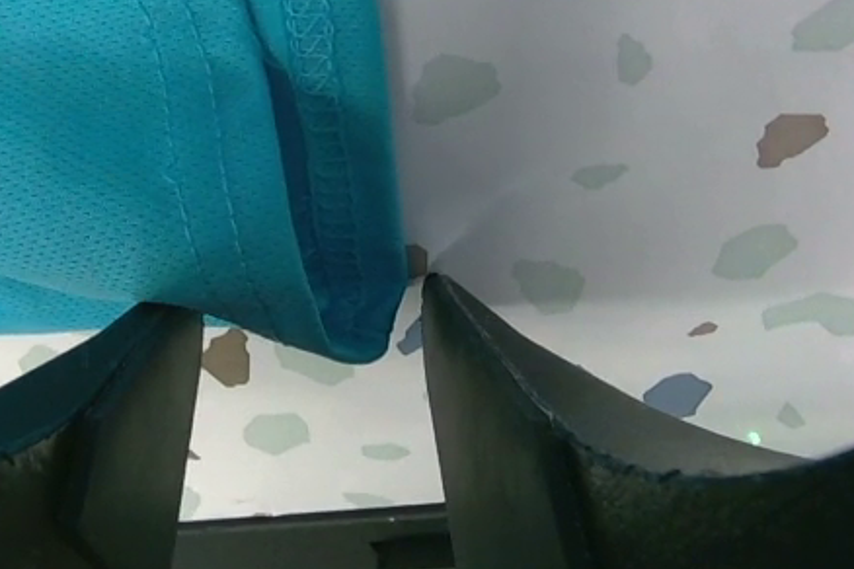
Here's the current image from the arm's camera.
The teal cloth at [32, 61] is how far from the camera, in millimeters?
around 129 millimeters
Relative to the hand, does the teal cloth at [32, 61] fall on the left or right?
left
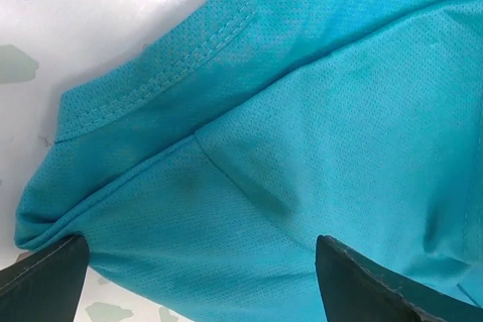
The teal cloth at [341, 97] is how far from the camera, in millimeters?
around 157 millimeters
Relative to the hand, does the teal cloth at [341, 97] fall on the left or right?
right
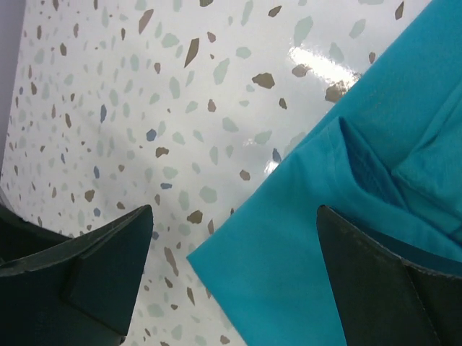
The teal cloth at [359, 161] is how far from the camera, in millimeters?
around 161 millimeters
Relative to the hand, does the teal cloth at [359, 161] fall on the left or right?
right
